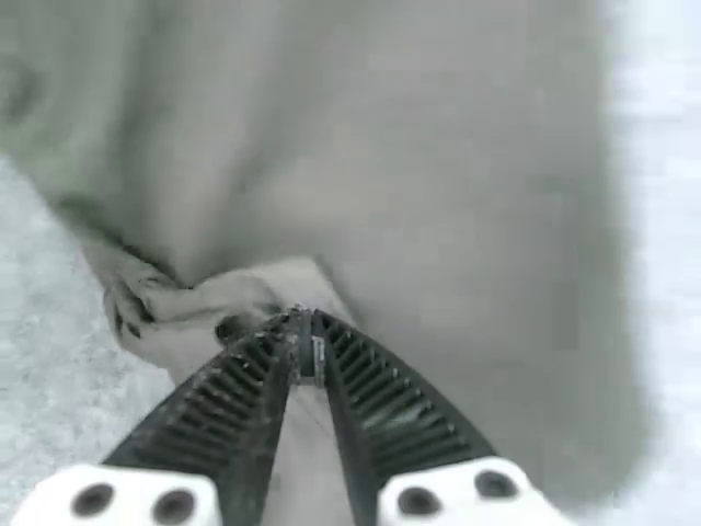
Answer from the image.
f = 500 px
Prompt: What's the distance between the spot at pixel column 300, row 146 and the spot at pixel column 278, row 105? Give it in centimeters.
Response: 1.2 centimeters

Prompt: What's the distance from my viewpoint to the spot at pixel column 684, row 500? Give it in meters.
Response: 0.219 meters

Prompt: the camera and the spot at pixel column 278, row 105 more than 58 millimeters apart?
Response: yes

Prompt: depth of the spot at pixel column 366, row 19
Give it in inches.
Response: 5.1 inches

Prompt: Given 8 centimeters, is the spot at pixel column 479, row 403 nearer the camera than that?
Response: no

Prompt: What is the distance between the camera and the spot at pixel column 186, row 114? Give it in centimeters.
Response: 13.8 centimeters

